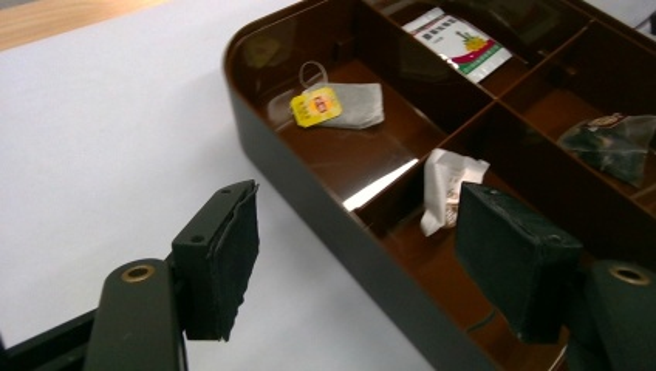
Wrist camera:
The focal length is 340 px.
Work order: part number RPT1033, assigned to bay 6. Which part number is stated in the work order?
The part number stated is RPT1033.
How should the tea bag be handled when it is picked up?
Gently, without tearing it.
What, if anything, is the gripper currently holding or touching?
The gripper does not appear to be holding anything.
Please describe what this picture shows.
The picture shows a dark gripper above a brown compartmented box on a white surface, with small items such as a tagged tea bag and packets inside the box.
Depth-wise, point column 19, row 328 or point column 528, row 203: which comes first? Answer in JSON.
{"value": "point column 19, row 328"}
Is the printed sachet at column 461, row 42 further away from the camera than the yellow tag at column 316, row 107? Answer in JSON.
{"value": true}
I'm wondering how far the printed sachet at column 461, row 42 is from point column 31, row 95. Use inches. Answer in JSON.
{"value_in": 13.1}
